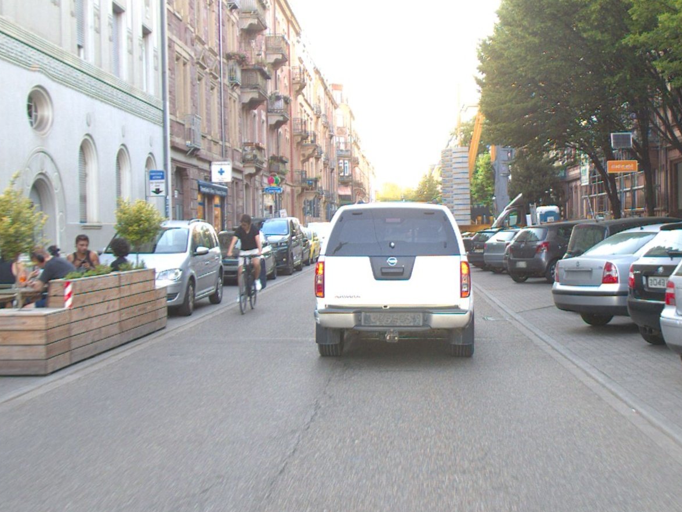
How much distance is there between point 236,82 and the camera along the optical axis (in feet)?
139

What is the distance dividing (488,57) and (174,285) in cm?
1988

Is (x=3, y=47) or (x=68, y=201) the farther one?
(x=68, y=201)

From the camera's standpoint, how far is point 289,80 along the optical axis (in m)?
66.6

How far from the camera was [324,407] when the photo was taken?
805 cm

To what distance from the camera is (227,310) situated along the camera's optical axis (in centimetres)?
1783

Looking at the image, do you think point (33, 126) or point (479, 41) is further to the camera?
point (479, 41)

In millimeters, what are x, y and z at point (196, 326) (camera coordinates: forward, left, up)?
(14904, 2246, -1042)

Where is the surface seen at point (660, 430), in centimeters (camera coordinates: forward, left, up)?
(695, -241, -126)

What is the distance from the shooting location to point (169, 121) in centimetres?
3129

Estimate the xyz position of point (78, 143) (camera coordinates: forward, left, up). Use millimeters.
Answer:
(22870, 6279, 2577)

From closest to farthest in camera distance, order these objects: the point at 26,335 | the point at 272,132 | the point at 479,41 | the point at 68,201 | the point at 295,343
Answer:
the point at 26,335 → the point at 295,343 → the point at 68,201 → the point at 479,41 → the point at 272,132

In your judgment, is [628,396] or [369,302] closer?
[628,396]

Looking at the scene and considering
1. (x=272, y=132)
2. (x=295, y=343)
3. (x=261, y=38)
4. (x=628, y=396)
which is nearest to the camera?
(x=628, y=396)

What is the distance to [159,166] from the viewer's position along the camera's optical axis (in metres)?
30.4

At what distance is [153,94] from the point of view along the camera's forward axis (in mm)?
30201

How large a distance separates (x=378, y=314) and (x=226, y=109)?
1284 inches

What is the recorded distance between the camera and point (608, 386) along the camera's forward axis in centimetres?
885

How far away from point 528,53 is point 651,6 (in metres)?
6.94

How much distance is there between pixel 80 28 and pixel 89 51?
61cm

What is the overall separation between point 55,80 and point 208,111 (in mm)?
16878

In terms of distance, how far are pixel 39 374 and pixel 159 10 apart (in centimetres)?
2273

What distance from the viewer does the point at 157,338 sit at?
43.8 ft
